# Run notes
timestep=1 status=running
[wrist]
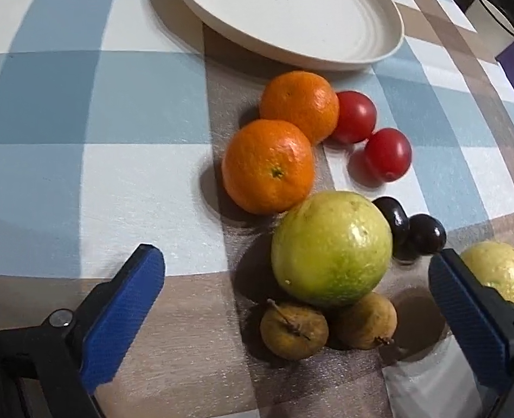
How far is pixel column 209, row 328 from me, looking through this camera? 13.6 cm
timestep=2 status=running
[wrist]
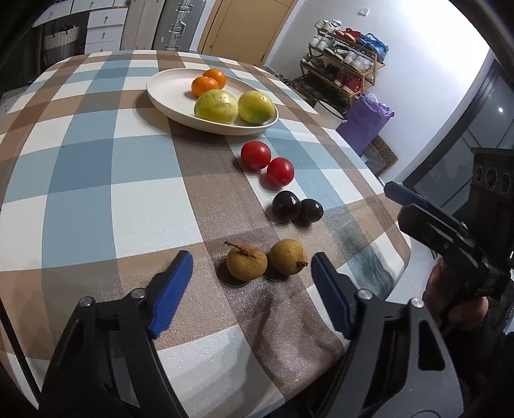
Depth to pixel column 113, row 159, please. 14.7 cm
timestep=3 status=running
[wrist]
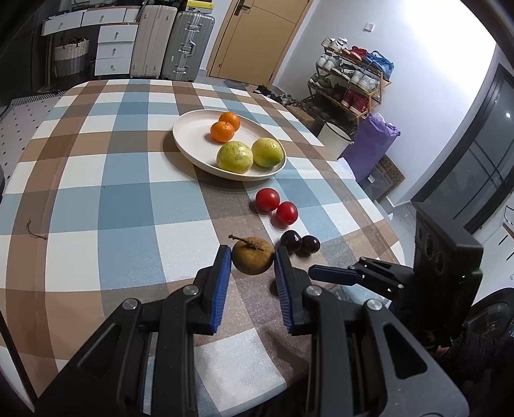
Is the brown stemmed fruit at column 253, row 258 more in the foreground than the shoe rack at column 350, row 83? yes
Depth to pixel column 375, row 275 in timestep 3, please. 18.4 cm
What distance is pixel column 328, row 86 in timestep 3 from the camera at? 148.9 cm
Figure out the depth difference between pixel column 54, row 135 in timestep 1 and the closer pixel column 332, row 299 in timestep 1 2.2 cm
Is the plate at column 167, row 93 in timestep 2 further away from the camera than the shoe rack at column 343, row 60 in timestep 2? no
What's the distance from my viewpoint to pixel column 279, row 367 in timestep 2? 10.0 cm
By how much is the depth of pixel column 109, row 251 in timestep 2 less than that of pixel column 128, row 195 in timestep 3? 9.5 cm
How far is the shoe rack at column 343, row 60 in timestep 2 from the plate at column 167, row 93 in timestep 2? 152.7 cm
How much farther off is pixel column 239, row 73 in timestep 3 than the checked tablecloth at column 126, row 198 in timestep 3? 190.0 cm
